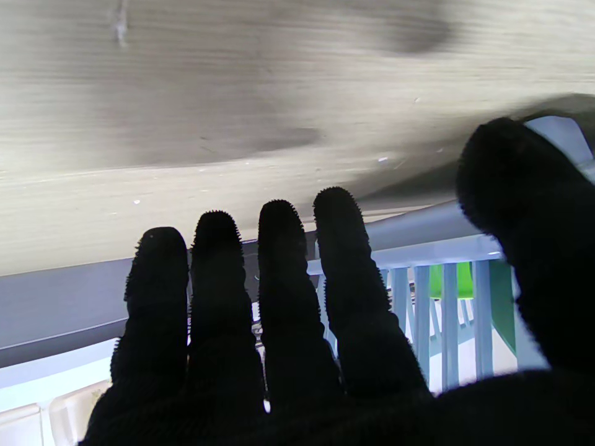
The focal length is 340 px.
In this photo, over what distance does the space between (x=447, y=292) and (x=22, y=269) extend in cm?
51.0

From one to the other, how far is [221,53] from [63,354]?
54.1 centimetres

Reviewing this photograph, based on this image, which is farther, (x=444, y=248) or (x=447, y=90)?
(x=444, y=248)

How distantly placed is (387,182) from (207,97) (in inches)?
8.15

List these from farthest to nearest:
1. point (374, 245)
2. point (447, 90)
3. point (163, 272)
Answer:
point (374, 245), point (447, 90), point (163, 272)

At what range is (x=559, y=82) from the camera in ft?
0.485

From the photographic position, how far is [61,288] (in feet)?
1.594

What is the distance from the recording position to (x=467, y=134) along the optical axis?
197mm

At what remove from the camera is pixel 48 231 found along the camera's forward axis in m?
0.240

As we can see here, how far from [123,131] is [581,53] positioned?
6.52 inches

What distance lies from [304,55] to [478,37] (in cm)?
5.3

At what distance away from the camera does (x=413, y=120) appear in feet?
0.519

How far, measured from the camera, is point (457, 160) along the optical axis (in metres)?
0.257

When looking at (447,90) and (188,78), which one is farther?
(447,90)

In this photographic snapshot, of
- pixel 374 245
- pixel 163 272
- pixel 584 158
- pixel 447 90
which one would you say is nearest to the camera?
pixel 163 272

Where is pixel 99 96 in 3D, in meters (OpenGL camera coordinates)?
(-0.056, 0.036, -0.092)

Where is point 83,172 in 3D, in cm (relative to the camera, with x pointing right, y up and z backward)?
(-9.3, 2.2, -14.2)

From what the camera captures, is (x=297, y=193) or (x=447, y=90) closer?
(x=447, y=90)

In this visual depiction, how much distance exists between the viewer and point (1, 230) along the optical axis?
20.7cm

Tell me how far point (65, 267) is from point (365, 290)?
53.9cm

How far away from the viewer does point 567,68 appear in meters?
0.134

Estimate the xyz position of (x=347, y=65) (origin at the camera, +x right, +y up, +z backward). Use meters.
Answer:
(0.015, 0.048, -0.103)

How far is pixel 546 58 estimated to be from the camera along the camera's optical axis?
12.4cm
